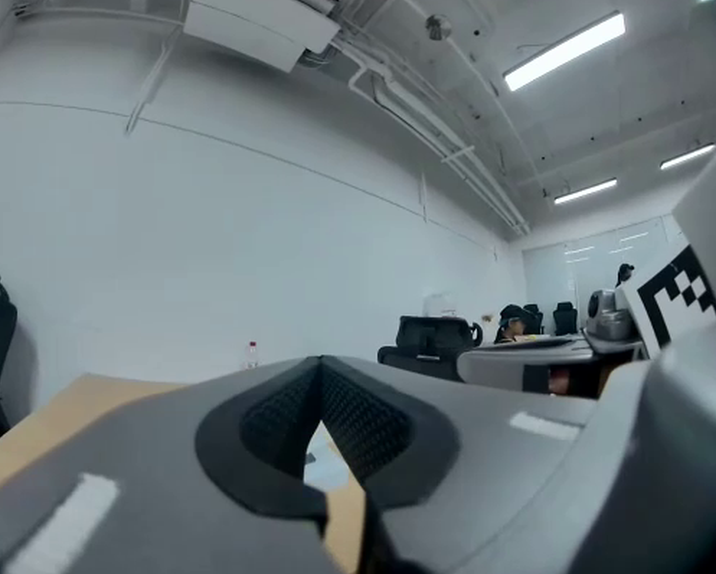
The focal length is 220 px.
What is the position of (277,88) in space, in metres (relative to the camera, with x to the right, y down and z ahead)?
(-0.605, -1.592, 1.237)

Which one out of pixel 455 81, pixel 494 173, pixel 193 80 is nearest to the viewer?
pixel 193 80

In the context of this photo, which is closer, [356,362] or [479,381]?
[356,362]

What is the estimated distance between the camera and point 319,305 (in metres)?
1.370

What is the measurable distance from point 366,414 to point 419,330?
0.911 m

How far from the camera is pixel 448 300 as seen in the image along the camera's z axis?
6.515 feet

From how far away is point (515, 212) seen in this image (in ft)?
11.678

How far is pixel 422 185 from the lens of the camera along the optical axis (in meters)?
2.403

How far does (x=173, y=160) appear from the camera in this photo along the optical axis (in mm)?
800

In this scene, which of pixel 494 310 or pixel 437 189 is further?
pixel 494 310

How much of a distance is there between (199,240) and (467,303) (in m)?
3.020

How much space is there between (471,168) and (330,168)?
79.17 inches

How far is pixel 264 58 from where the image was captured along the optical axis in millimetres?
952

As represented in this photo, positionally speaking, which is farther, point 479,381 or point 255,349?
point 255,349

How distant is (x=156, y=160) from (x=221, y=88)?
0.764 meters

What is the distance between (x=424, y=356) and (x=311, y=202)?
1.155 m

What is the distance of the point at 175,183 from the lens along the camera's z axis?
817 mm

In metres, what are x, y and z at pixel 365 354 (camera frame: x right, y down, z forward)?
(0.058, 0.489, 1.592)

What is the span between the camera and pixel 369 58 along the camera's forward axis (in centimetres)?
111.0

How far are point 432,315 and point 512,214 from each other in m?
3.196

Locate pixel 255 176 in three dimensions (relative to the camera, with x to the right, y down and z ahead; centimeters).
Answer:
(-61.9, -67.2, 112.7)

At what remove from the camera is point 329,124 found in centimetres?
155.6

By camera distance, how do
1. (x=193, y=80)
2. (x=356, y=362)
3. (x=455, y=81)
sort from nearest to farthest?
(x=356, y=362) < (x=193, y=80) < (x=455, y=81)
